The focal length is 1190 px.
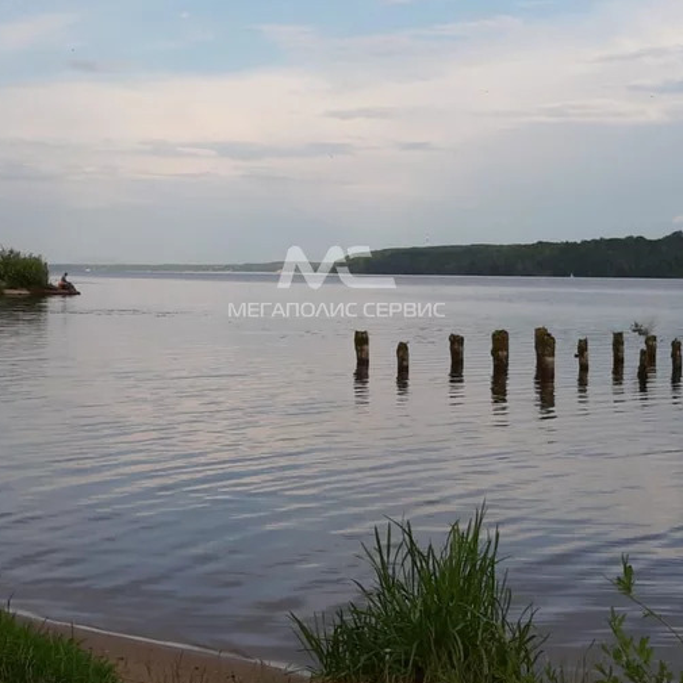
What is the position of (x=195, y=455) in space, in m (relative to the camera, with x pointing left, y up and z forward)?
(2.49, -1.94, 20.40)

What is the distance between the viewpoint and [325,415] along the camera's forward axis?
87.6 feet

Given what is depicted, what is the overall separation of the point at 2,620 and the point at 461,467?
12.6 meters

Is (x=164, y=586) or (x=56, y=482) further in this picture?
(x=56, y=482)

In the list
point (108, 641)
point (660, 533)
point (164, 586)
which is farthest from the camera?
point (660, 533)

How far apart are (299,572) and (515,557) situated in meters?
2.46

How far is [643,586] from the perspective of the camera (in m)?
12.3

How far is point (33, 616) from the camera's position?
10744 millimetres

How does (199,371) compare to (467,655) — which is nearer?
(467,655)

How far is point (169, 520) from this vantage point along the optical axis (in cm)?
1509

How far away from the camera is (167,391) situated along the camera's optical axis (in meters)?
31.0

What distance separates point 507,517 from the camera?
1570 cm

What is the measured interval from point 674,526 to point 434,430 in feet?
31.3

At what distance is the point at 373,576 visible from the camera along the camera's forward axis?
12216mm

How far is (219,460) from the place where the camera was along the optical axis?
1982 cm

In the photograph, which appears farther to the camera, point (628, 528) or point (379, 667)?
point (628, 528)

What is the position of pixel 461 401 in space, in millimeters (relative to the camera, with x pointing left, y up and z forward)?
(-3073, -1517, 30487)

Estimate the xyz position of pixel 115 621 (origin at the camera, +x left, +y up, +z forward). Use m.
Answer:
(2.02, -2.49, 10.74)

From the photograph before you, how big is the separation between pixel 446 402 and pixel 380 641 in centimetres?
2224

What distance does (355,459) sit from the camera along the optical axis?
20.5 meters

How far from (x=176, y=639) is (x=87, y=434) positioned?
1311 centimetres

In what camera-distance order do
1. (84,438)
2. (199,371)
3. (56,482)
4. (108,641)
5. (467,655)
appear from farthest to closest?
(199,371)
(84,438)
(56,482)
(108,641)
(467,655)

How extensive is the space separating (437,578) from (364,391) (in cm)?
2444
